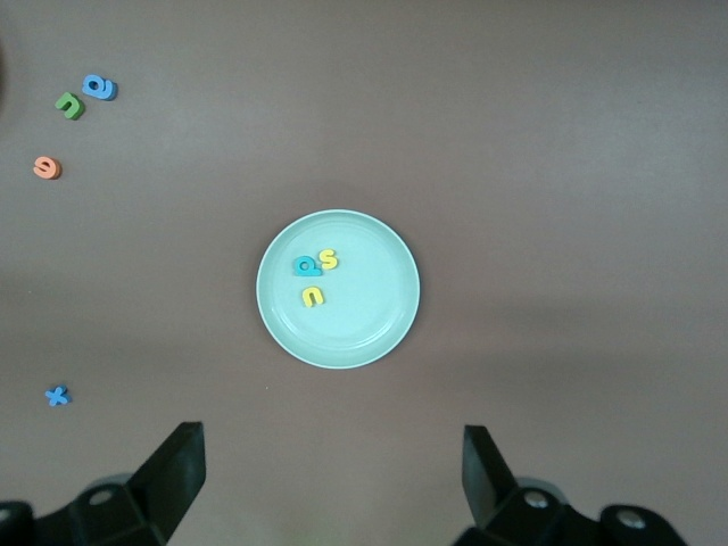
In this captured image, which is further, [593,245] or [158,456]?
[593,245]

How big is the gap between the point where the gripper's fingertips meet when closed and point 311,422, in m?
0.46

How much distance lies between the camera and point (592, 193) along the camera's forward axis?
542 mm

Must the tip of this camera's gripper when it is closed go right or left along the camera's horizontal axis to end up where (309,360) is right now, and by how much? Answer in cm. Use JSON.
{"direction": "left", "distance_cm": 6.1}

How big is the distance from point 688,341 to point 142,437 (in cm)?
74.4

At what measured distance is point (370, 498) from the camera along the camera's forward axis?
61.4cm

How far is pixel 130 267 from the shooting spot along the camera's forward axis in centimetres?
55.6

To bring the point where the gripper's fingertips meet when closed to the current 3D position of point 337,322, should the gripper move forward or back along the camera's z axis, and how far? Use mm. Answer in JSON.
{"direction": "forward", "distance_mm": 401}

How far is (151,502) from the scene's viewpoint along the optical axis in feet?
0.37

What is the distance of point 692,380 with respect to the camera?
1.916ft

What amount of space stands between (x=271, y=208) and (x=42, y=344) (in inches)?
13.98

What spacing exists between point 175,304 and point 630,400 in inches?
24.30

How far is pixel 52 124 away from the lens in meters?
0.53

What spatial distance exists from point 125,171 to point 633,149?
0.62 m

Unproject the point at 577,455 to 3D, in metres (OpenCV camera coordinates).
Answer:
(0.290, 0.250, 0.603)

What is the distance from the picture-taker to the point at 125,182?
537 millimetres

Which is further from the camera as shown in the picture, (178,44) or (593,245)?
(593,245)

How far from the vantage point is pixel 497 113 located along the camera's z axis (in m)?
0.53

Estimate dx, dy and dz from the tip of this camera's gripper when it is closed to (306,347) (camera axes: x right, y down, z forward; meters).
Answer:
(-0.066, 0.033, 0.399)

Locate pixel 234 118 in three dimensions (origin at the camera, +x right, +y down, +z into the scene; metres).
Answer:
(-0.158, -0.187, 0.525)

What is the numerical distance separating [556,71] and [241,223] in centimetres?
42.1

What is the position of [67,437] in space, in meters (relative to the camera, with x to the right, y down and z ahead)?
(-0.410, 0.223, 0.597)

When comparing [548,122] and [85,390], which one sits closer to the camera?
[548,122]

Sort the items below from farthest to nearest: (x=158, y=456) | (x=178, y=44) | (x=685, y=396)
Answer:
(x=685, y=396) → (x=178, y=44) → (x=158, y=456)

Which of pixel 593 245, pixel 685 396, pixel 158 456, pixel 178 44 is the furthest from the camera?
pixel 685 396

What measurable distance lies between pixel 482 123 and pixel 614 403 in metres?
0.41

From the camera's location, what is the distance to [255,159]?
0.53 meters
